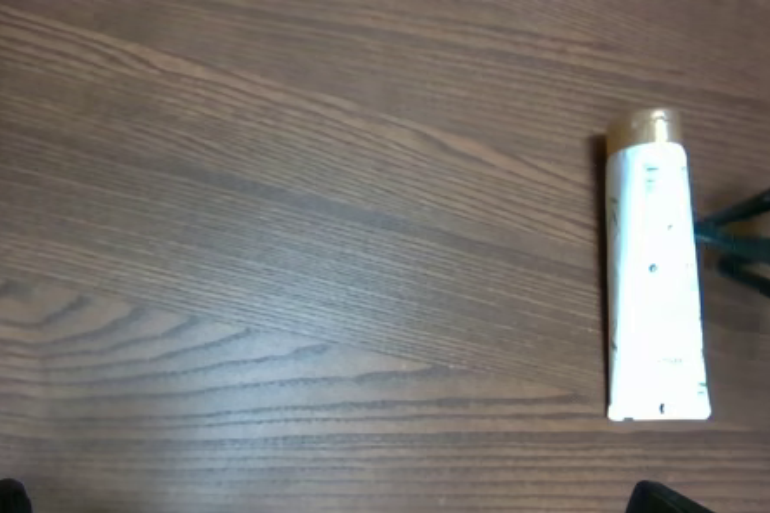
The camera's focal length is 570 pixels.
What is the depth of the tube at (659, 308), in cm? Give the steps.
Physical size: about 21.1 cm
Edge pixels: (659, 110), (659, 418)
Size in pixels = 418 - 110 = 308 px
Depth = focal length * physical size / size in pixels = 570 * 21.1 / 308 = 39.0 cm
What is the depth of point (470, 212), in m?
0.383
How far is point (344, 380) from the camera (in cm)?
33.9
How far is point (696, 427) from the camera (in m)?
0.396
